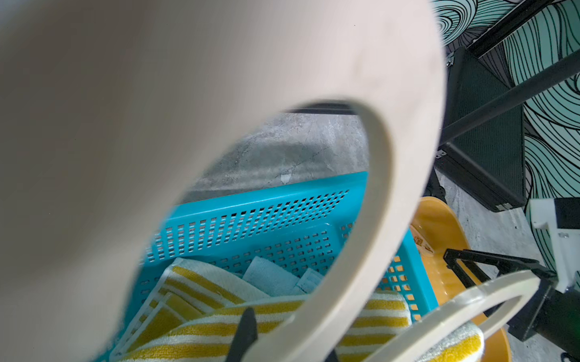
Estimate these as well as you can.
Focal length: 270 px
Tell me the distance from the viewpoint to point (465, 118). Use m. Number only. 0.421
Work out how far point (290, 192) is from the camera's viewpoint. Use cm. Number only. 29.5
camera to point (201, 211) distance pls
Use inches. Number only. 9.9
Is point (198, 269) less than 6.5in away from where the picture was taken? no
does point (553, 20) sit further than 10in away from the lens yes
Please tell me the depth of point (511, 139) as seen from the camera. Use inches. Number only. 22.5
